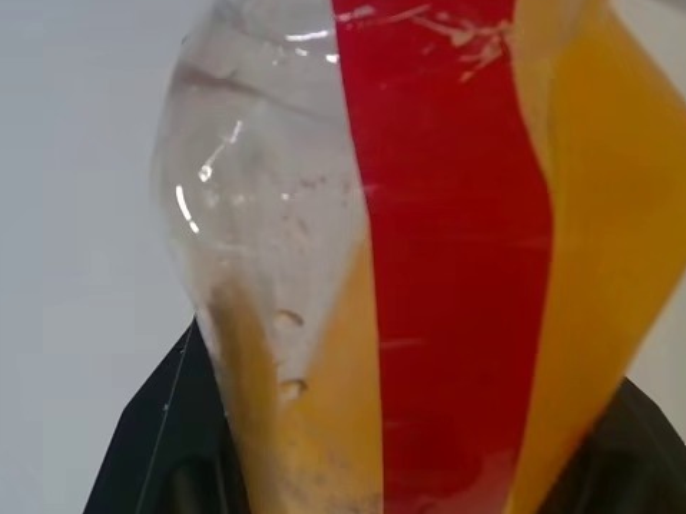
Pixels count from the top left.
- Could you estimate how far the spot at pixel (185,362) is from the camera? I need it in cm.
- 7.1 cm
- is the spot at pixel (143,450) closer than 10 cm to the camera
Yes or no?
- yes
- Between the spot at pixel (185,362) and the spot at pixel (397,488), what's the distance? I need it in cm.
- 3.0 cm
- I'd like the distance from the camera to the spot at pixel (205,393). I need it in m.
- 0.067 m
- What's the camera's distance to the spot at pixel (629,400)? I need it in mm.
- 72 mm
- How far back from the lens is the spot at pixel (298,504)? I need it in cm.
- 6.8 cm
